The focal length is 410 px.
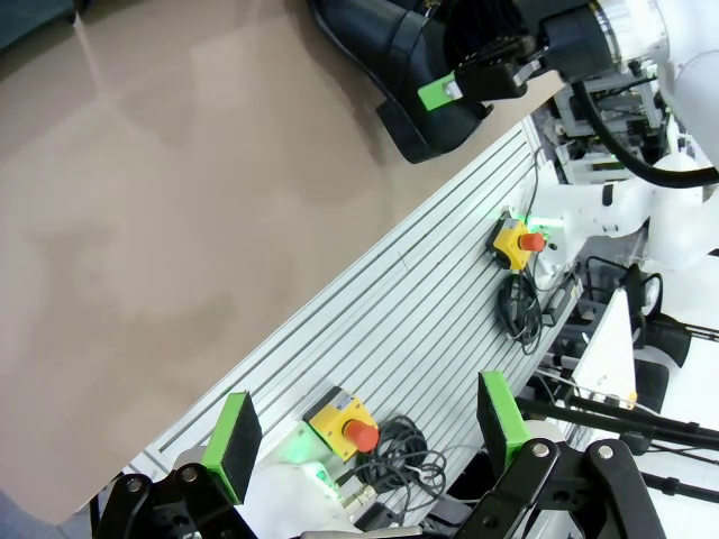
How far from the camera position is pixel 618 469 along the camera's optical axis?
80mm

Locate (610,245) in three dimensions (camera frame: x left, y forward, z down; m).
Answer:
(-2.035, 2.910, -0.252)

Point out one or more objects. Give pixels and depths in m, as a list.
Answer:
- slotted metal rail (417,327): 0.703 m
- held shoe (389,49): 0.345 m

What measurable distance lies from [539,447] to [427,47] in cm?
35.8

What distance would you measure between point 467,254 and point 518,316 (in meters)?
0.20

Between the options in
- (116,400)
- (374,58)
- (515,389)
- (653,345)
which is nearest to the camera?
(116,400)

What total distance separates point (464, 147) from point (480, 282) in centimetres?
33.5

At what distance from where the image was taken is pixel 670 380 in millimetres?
2060

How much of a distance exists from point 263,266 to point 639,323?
2735 millimetres

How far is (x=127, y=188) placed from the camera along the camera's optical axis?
0.987ft

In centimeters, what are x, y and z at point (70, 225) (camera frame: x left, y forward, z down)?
(23.9, 27.4, -4.2)

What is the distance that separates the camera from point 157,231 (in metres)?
0.32

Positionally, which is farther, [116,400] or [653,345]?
[653,345]

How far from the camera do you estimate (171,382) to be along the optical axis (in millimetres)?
336

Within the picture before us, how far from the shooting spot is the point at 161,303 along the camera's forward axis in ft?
1.07

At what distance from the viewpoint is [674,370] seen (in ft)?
6.86

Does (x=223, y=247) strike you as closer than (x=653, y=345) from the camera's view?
Yes

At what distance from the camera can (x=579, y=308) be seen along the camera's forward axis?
2.53 m
